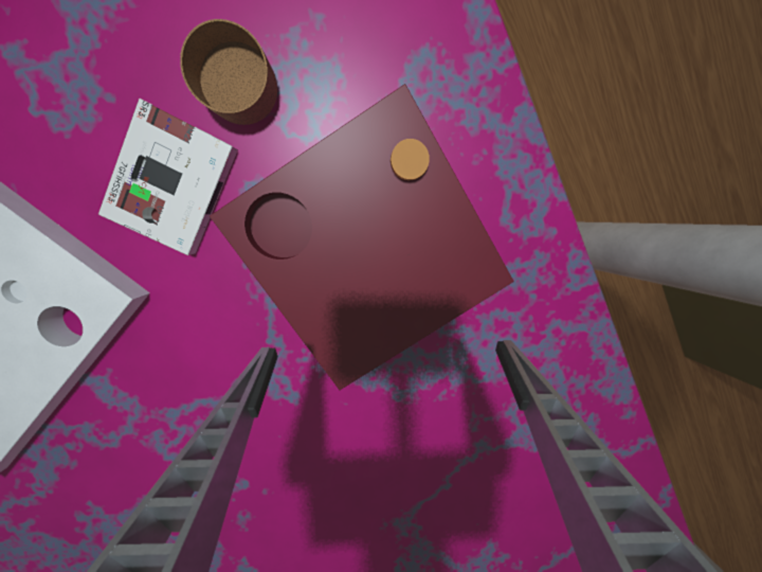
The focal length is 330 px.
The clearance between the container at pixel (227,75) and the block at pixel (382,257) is 43 millimetres.
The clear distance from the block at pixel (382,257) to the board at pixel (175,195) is 17 millimetres.
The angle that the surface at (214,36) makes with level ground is 89°.
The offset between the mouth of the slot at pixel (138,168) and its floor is 7 millimetres.
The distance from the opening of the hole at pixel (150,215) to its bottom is 10 millimetres.
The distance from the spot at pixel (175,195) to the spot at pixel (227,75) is 86 millimetres.
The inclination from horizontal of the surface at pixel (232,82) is 0°.
